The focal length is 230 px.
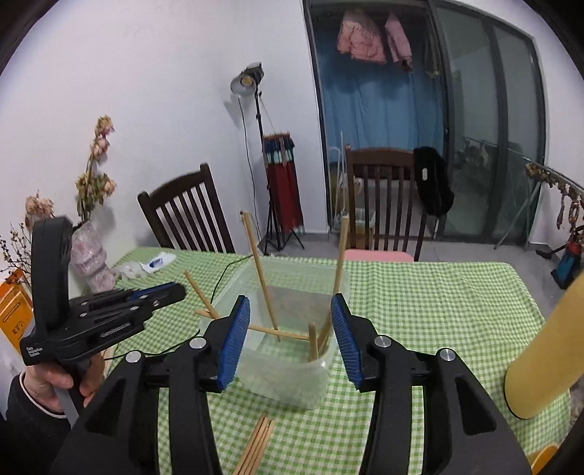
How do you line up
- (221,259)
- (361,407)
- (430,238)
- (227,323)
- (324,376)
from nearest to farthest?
(227,323) < (324,376) < (361,407) < (221,259) < (430,238)

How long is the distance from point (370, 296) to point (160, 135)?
1109 mm

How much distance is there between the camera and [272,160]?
1.52 meters

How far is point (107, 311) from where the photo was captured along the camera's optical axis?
4.66 inches

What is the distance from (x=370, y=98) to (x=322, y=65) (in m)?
0.74

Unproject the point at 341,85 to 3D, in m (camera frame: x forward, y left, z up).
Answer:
(2.283, -0.649, 1.968)

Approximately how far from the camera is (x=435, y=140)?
7.160 ft

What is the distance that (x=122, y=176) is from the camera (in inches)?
27.94

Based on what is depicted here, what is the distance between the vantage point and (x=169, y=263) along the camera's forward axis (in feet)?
2.15

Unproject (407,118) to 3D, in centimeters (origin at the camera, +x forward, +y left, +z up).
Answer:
(226.2, -149.5, 156.3)

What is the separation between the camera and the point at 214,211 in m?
1.05

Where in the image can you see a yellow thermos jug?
(543, 350)

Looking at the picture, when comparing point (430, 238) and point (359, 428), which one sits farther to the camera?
point (430, 238)

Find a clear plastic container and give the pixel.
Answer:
(326, 363)

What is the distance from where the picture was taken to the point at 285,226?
1779mm

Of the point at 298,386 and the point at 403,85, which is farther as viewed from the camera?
the point at 403,85

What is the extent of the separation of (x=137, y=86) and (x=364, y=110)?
8.472ft

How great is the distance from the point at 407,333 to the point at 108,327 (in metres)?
0.43

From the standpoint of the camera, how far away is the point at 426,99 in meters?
1.97
